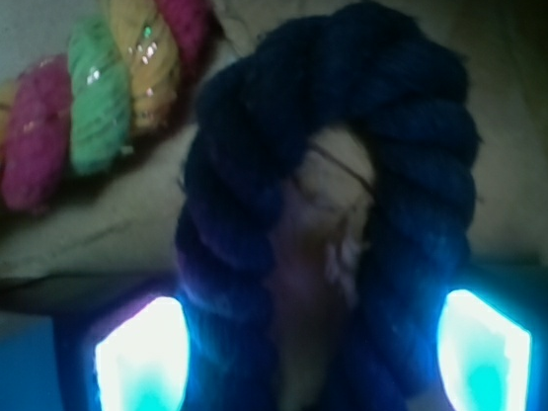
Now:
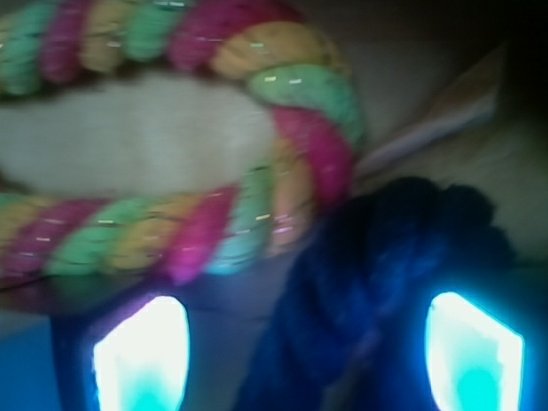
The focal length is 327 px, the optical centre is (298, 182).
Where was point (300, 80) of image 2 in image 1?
out of view
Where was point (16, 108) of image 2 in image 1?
out of view
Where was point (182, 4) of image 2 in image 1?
out of view
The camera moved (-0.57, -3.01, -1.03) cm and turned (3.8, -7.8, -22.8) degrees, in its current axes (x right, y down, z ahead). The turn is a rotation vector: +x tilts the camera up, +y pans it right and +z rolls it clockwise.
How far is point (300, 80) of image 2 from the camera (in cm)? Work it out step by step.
Same point in image 1: out of view, so can't triangulate
Estimated depth ~ 6.0 cm
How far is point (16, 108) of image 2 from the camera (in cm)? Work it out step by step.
Same point in image 1: out of view, so can't triangulate
Estimated depth ~ 7.2 cm
